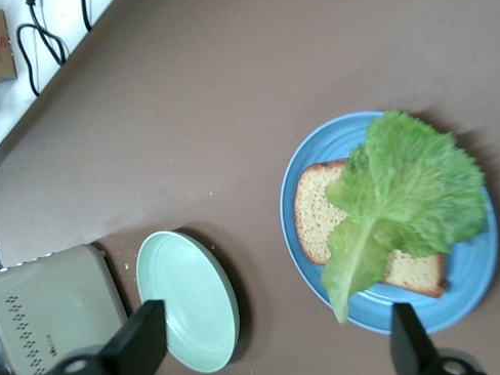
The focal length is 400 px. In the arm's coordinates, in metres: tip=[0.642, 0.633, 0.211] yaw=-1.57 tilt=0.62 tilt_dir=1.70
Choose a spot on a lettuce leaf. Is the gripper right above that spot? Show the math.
Lettuce leaf: at (407, 190)
Going straight down, the gripper lands at: (419, 213)
Gap right in the image: about -0.011 m
Gap up in the image: about 0.016 m
Image right, in the arm's axes = (cos(yaw), sin(yaw)) = (cos(-1.57), sin(-1.57)) = (0.001, -1.000)
Image up, in the arm's axes = (-sin(yaw), cos(yaw)) = (1.000, 0.001)
Move = gap right * image right + gap up * image up = -0.011 * (0.001, -1.000) + 0.016 * (1.000, 0.001) = (0.016, 0.011) m
Target = tip + move = (0.642, 0.633) + (0.016, 0.011) = (0.658, 0.644) m
Distance to move = sqrt(0.016^2 + 0.011^2) = 0.019 m
Lined up (within 0.02 m)? 0.019 < 0.02, so yes
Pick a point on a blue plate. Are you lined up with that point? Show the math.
Blue plate: at (471, 261)
Going straight down, the gripper lands at: (419, 213)
Gap right in the image: about 0.032 m
Gap up in the image: about -0.044 m
Image right, in the arm's axes = (cos(yaw), sin(yaw)) = (cos(-1.57), sin(-1.57)) = (0.001, -1.000)
Image up, in the arm's axes = (-sin(yaw), cos(yaw)) = (1.000, 0.001)
Move = gap right * image right + gap up * image up = 0.032 * (0.001, -1.000) + (-0.044) * (1.000, 0.001) = (-0.044, -0.032) m
Target = tip + move = (0.642, 0.633) + (-0.044, -0.032) = (0.598, 0.601) m
Distance to move = sqrt((-0.044)^2 + (-0.032)^2) = 0.054 m
Lined up (within 0.02 m)? 0.054 >= 0.02, so no
